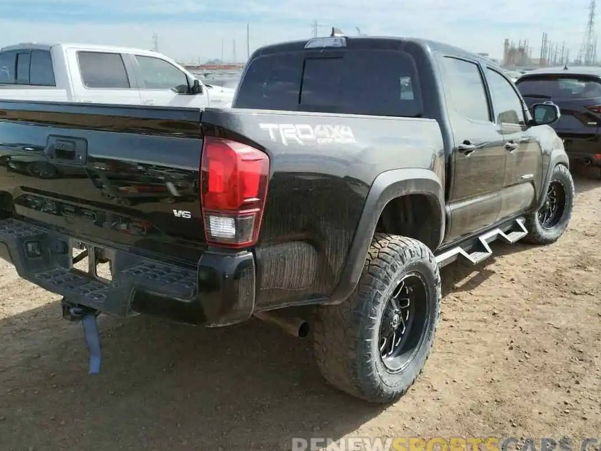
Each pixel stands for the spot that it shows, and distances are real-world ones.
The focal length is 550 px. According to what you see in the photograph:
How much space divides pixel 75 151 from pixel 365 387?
6.00 feet

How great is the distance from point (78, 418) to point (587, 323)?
3398mm

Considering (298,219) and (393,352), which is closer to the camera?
(298,219)

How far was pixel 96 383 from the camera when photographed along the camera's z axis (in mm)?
3222

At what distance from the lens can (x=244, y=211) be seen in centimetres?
213

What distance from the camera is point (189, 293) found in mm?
2195

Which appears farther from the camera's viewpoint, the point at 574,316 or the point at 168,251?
the point at 574,316

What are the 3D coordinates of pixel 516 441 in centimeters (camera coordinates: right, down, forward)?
(107, 106, 276)

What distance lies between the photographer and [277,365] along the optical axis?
3458mm

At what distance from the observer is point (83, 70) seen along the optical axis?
744 centimetres

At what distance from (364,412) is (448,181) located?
1483 mm

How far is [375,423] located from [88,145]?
78.2 inches

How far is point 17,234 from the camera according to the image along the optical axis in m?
2.89

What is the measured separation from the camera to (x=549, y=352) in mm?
3601

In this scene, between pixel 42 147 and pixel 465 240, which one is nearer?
pixel 42 147

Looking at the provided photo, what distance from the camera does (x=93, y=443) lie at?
8.85 feet

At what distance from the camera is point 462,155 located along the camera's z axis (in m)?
3.55

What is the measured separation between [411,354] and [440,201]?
92 centimetres

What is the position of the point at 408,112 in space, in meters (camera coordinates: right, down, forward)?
(0.68, -0.71, 3.47)

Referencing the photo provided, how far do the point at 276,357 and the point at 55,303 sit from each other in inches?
73.0

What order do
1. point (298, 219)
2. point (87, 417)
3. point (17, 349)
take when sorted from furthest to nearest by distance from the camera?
point (17, 349) → point (87, 417) → point (298, 219)

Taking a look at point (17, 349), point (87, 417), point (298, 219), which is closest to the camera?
point (298, 219)

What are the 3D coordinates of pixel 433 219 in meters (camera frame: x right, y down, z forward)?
(0.82, -0.04, 3.39)
